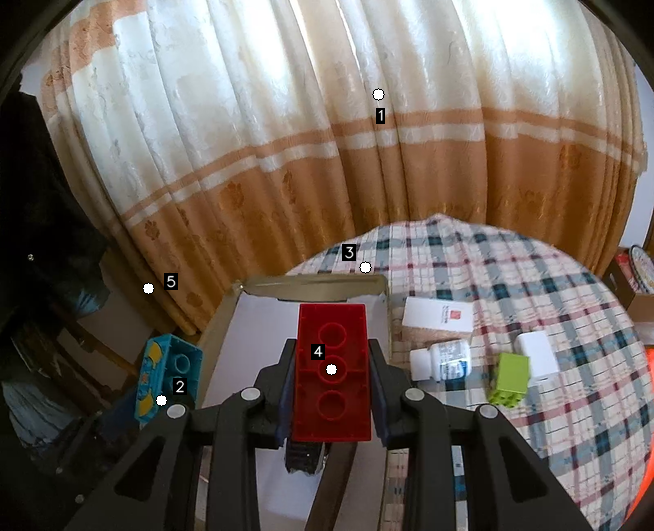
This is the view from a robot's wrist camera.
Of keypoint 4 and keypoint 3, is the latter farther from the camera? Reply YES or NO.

YES

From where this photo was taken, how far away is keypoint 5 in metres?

0.919 m

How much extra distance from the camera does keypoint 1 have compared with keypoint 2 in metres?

0.270 m

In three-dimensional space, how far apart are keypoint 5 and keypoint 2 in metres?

1.074 m

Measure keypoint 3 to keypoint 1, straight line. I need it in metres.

0.353 m

